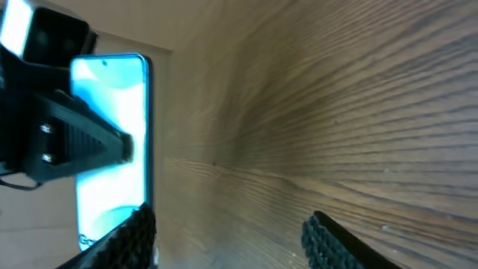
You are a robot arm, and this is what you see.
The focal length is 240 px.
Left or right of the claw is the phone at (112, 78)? left
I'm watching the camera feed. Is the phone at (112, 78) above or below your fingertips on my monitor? above
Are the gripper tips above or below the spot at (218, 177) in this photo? below
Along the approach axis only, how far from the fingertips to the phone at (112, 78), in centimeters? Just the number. 8.8
